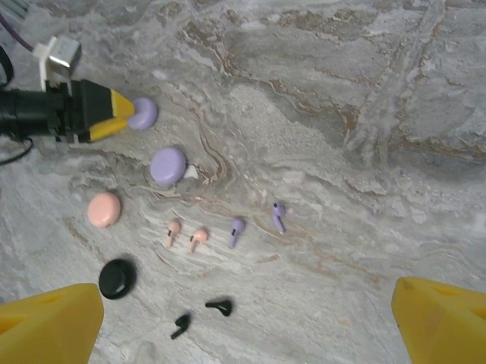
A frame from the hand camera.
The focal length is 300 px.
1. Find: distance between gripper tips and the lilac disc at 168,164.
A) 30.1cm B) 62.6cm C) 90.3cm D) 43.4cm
A
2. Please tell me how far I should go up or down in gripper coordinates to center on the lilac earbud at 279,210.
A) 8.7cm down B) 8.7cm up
A
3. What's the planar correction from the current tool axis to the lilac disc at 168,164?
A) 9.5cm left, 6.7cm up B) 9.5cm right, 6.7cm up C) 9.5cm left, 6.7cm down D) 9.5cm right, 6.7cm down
C
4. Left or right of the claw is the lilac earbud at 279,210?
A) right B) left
A
